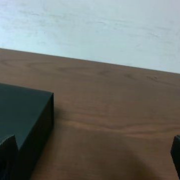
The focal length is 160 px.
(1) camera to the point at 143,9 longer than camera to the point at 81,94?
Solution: yes
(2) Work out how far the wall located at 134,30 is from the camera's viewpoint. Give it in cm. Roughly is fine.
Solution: roughly 53 cm
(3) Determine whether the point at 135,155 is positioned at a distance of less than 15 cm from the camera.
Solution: no
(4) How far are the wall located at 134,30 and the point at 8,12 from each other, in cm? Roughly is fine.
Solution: roughly 42 cm
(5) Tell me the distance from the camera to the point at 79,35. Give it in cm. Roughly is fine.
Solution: roughly 56 cm
